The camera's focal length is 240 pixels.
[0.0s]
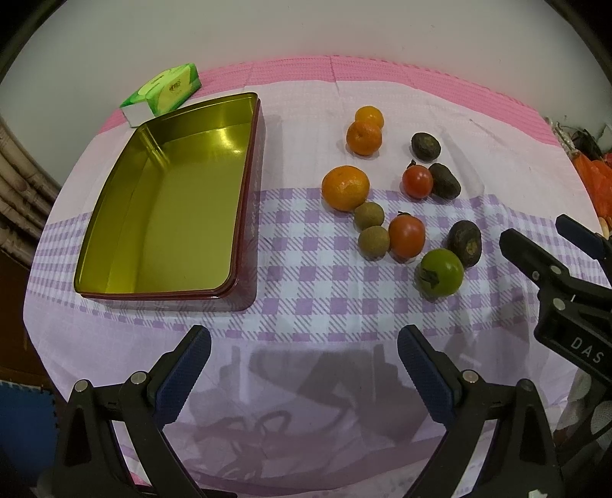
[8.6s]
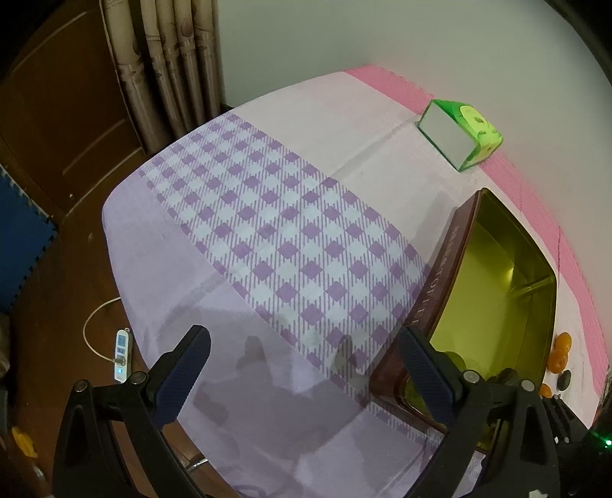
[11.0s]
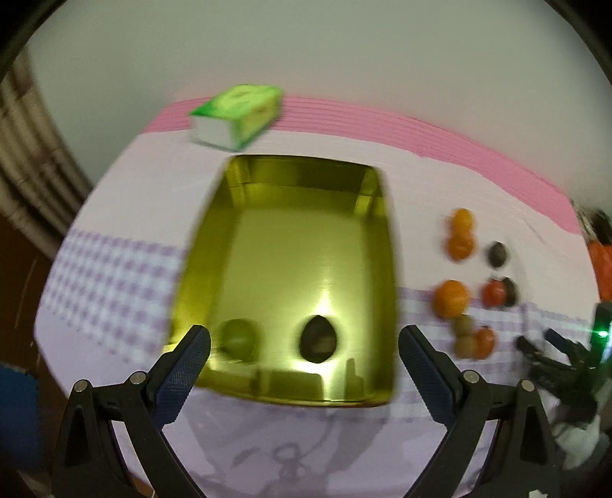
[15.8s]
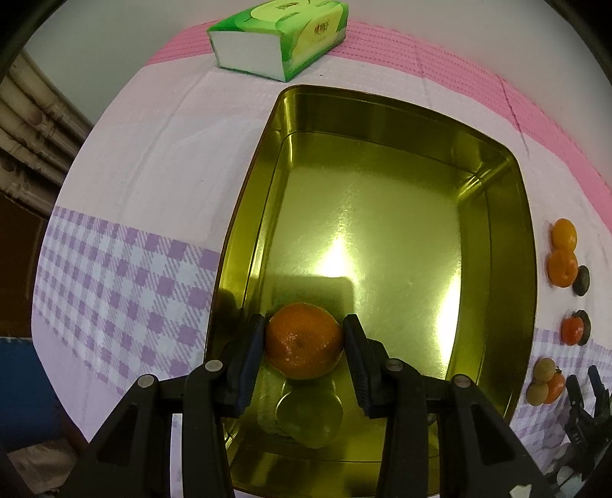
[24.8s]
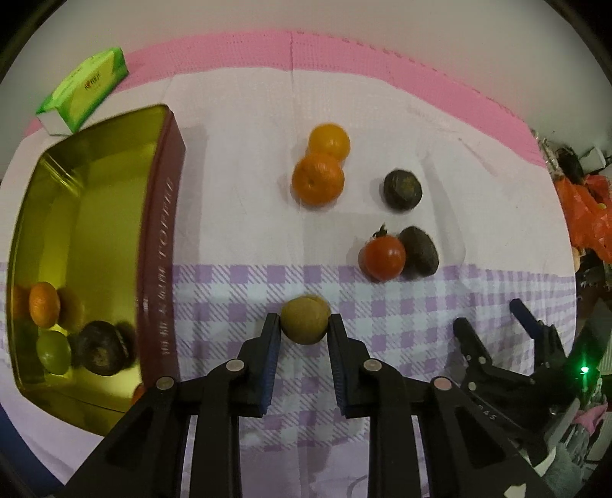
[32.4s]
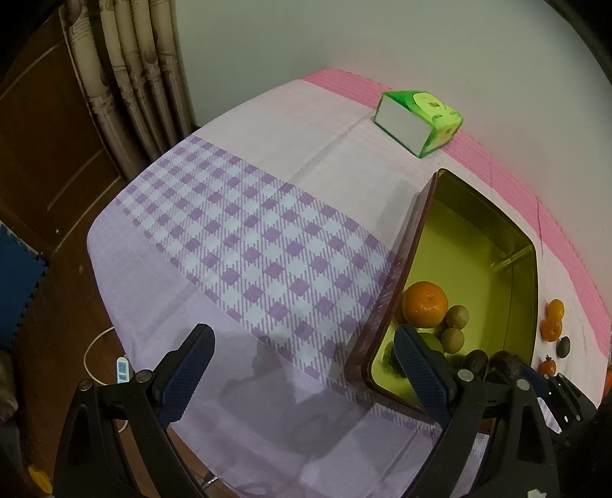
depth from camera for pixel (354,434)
14.6 centimetres.
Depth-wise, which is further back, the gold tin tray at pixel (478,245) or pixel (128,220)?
The gold tin tray at pixel (478,245).
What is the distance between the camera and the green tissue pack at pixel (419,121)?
25.0 centimetres.
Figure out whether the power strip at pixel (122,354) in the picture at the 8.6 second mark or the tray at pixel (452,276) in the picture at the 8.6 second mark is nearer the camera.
The tray.
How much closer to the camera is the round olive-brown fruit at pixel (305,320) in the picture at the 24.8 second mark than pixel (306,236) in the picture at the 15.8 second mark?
3.0 centimetres.
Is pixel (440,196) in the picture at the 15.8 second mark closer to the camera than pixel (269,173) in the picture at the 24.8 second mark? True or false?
True.
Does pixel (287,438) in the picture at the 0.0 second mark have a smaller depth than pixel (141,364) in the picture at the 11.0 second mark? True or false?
True.
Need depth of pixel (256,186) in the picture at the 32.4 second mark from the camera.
23.2 centimetres.
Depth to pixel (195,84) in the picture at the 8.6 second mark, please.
67.5 centimetres.
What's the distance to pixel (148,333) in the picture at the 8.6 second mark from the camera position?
14.8 centimetres.
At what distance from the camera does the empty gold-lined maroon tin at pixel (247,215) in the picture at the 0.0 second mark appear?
15.8 centimetres.
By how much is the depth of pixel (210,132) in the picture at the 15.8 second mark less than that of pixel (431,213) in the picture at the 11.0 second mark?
11.2 centimetres.
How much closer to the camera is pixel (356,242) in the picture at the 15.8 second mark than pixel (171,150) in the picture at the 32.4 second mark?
10.5 centimetres.
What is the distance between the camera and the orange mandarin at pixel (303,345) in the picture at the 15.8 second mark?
10.5 centimetres.
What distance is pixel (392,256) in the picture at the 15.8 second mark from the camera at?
14.2 centimetres.
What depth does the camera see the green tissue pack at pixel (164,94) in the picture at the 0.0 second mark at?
26.7 centimetres.
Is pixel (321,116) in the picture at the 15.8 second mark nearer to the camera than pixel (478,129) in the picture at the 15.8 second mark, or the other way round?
Pixel (321,116) in the picture at the 15.8 second mark.
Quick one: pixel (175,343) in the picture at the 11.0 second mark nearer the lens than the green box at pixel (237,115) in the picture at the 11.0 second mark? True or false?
True.
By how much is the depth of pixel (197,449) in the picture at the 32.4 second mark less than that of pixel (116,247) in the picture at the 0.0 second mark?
7.5 centimetres.
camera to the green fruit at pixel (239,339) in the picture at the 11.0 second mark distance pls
16.7 centimetres.
